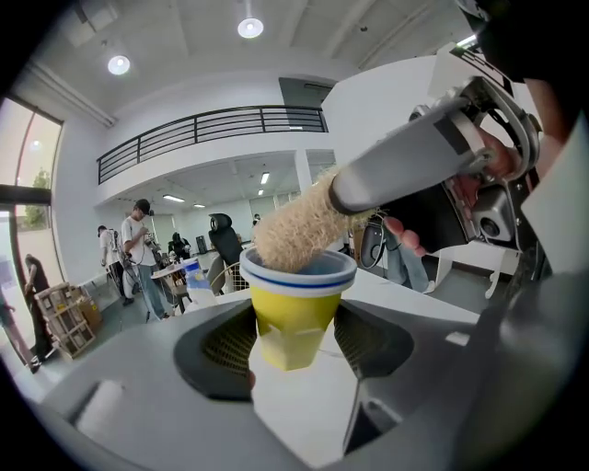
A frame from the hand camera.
the surface at (288, 129) camera distance:
290.3 centimetres
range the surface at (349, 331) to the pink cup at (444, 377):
no pink cup in view
distance from camera to the brush handle:
4.8 centimetres
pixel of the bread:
bread not visible
the yellow cup distance from viewpoint:
6.4 centimetres
